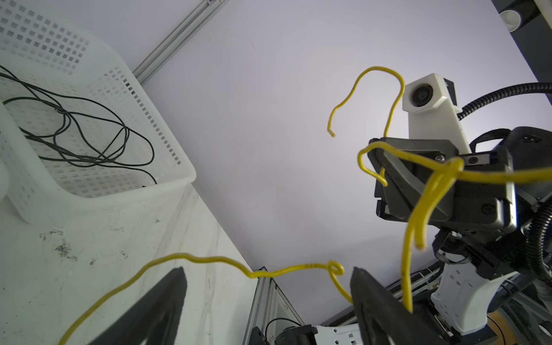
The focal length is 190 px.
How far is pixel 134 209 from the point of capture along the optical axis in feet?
1.230

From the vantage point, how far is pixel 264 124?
62.2 cm

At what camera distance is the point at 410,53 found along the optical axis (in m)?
0.546

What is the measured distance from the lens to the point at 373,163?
16.2 centimetres

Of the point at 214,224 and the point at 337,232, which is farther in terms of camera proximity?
the point at 337,232

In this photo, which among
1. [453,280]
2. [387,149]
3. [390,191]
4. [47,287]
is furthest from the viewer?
[453,280]

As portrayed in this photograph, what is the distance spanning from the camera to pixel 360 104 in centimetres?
58.0

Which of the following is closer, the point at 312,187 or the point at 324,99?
the point at 324,99

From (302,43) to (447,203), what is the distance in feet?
1.863

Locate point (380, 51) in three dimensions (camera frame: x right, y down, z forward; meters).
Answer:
(0.313, -0.316, 0.556)

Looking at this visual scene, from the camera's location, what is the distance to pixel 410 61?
0.549 metres

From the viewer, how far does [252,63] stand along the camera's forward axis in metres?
0.603

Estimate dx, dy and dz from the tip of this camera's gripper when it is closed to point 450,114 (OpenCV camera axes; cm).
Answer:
(17.8, -10.2, 9.7)

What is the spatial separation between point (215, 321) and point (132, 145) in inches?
15.07

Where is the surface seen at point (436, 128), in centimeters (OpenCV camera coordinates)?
(17.1, -4.0, 20.0)

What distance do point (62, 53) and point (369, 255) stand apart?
90.0cm

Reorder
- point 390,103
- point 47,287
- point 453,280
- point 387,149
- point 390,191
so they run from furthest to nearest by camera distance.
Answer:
1. point 390,103
2. point 453,280
3. point 47,287
4. point 390,191
5. point 387,149

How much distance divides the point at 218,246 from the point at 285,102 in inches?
17.36

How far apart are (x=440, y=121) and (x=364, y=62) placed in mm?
452

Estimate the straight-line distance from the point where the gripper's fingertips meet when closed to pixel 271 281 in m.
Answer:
0.652

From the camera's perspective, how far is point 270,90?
0.606 m

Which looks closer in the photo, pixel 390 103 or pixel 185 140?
pixel 390 103

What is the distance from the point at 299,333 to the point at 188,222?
32.8 cm

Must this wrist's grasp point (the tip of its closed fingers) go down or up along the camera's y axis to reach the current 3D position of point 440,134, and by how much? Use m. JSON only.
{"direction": "up", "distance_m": 0.085}

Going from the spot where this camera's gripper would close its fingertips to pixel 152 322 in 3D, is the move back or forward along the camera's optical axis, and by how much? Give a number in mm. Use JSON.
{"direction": "back", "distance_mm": 25}

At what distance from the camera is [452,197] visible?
0.522ft

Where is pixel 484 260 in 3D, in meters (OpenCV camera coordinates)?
(0.266, 0.105, 0.242)
